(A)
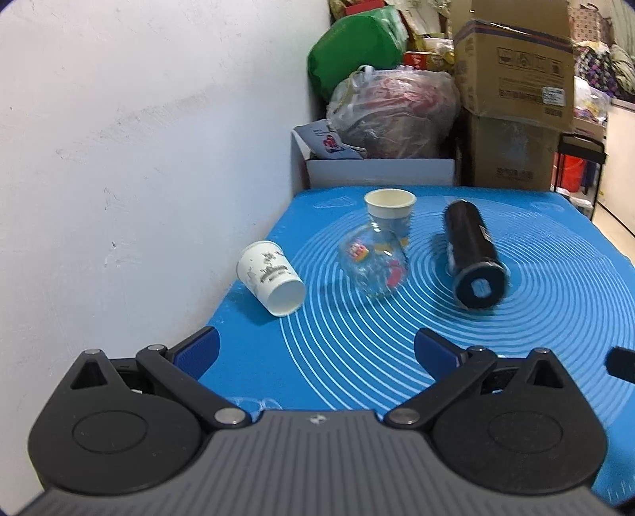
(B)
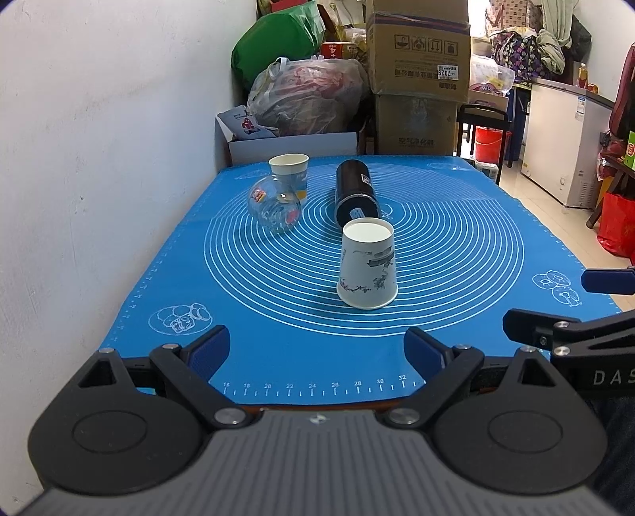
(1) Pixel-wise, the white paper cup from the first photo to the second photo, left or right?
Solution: right
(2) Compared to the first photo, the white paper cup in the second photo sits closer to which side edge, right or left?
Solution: right
